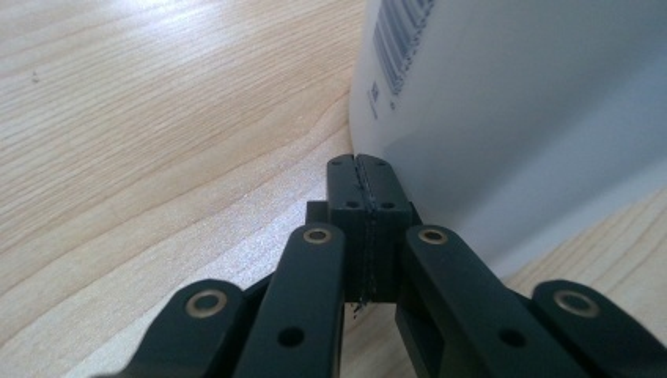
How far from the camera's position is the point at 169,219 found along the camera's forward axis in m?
0.117

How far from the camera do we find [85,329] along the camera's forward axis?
0.101 metres

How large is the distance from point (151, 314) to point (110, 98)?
89 mm

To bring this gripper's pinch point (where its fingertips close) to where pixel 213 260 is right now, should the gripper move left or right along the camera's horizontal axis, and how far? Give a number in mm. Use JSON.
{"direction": "left", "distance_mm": 50}

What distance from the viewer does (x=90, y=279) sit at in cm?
10.7

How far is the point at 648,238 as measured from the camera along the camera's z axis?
5.00 inches

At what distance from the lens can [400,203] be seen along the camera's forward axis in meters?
0.082

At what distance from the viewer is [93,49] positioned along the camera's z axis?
148 millimetres

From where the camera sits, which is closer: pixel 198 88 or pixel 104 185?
pixel 104 185

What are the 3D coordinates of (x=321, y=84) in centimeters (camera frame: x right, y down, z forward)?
(-0.4, -4.5, 14.8)

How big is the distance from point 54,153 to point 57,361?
73 mm

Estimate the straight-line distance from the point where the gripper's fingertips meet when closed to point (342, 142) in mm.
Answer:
35

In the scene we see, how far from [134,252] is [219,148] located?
47 mm

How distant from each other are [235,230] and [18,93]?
0.355 ft

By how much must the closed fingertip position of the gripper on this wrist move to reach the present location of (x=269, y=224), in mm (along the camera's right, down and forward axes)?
(-32, 6, 7)

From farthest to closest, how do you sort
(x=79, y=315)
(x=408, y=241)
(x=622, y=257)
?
(x=622, y=257) → (x=79, y=315) → (x=408, y=241)

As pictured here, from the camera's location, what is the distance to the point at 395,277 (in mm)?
82

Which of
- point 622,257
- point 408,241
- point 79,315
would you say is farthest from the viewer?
point 622,257

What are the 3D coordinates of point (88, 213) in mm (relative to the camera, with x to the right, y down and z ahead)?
(-84, 9, 116)

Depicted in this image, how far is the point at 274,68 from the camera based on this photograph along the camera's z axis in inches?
5.90

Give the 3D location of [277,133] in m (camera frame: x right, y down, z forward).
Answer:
(-0.022, -0.022, 0.135)

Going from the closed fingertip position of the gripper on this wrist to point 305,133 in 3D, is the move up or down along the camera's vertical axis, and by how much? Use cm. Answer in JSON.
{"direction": "up", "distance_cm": 2.9}

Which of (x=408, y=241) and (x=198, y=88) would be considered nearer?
(x=408, y=241)

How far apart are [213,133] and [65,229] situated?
0.195ft

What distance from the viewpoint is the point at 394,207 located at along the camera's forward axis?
8.1 cm
